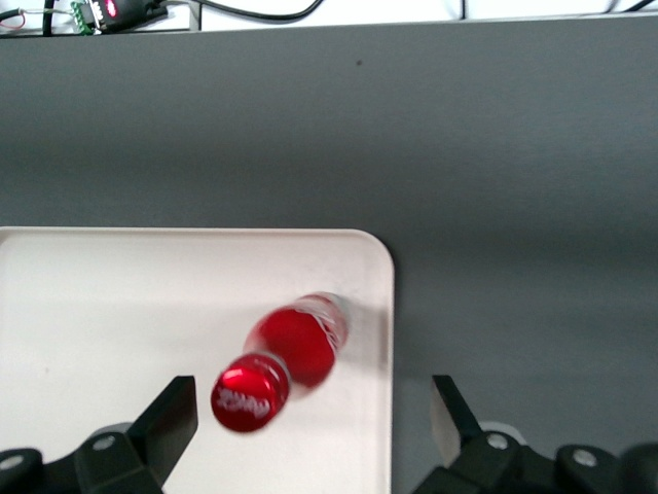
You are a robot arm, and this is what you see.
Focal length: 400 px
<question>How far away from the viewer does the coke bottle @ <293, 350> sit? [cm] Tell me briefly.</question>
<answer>Close to 20.2 cm.</answer>
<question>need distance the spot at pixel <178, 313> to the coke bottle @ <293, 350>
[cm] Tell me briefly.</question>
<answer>Around 18.5 cm.</answer>
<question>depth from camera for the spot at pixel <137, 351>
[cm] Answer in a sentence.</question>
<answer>I'd say 34.8 cm.</answer>
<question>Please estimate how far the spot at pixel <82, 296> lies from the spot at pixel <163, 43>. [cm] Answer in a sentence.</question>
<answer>I'd say 24.1 cm.</answer>
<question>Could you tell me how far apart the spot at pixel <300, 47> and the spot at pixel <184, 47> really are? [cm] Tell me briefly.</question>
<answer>Somewhere around 10.7 cm.</answer>
